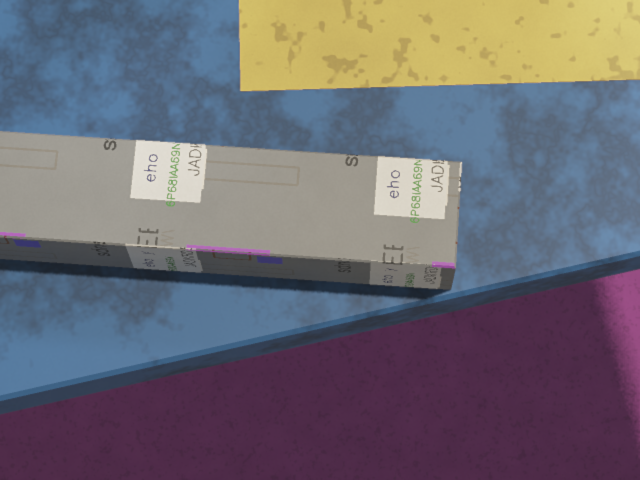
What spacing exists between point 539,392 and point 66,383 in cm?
77.2

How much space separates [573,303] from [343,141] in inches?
29.08

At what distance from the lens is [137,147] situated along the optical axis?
0.84m

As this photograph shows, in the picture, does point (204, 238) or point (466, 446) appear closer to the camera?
point (204, 238)

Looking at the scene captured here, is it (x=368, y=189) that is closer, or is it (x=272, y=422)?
(x=368, y=189)

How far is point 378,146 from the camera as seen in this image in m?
0.88

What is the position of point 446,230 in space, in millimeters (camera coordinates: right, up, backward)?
(54, 4, -827)

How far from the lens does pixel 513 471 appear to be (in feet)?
5.07

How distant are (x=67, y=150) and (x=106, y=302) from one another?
70 millimetres

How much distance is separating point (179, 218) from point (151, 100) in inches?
3.09

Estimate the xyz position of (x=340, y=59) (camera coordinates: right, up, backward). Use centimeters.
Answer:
(0.9, 8.2, -88.8)

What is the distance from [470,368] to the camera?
1569mm

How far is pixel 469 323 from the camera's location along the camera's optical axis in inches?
62.18

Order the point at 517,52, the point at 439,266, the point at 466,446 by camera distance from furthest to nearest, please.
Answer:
the point at 466,446, the point at 517,52, the point at 439,266

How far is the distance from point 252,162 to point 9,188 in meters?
0.10

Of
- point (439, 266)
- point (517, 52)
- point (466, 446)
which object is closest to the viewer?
point (439, 266)

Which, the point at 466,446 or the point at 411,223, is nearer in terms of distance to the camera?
the point at 411,223

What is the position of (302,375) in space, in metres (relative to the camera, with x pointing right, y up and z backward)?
(-0.014, -0.109, -1.569)

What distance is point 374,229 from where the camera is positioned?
827 mm

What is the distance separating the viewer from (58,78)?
887mm

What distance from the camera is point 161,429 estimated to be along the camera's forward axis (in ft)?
5.11

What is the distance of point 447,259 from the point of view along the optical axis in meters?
0.82

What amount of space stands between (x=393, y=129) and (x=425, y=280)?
0.08 metres
